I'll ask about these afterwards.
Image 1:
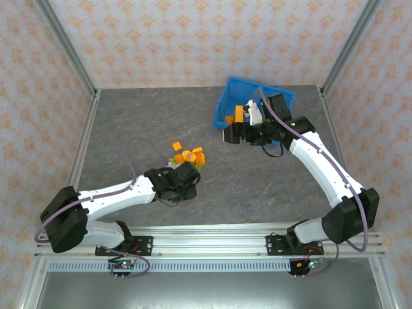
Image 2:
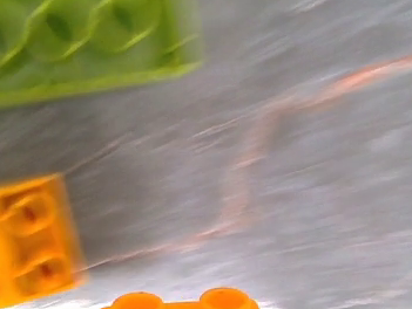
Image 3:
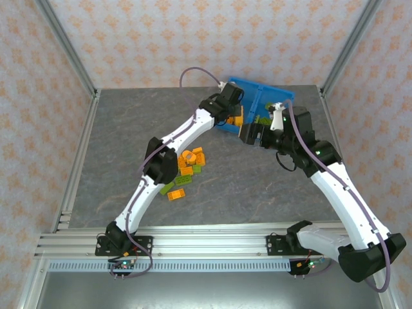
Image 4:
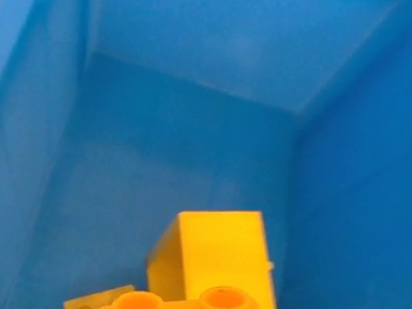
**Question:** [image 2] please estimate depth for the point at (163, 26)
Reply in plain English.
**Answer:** Estimated at 12.4 cm.

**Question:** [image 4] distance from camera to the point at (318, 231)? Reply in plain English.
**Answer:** Looks like 21.5 cm.

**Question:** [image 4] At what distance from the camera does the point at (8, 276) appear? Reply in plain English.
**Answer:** Roughly 18.0 cm from the viewpoint.

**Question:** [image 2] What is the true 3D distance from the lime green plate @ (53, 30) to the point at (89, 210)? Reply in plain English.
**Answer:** It's about 5.4 cm.

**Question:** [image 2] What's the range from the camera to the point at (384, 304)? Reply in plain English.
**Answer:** The camera is 18.0 cm from the point at (384, 304).

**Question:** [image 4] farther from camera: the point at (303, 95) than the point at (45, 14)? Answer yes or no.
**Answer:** Yes

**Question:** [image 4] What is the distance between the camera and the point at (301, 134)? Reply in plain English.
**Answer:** Maybe 27.0 cm.

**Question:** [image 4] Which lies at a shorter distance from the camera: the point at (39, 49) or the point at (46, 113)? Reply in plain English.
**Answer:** The nearer one is the point at (39, 49).

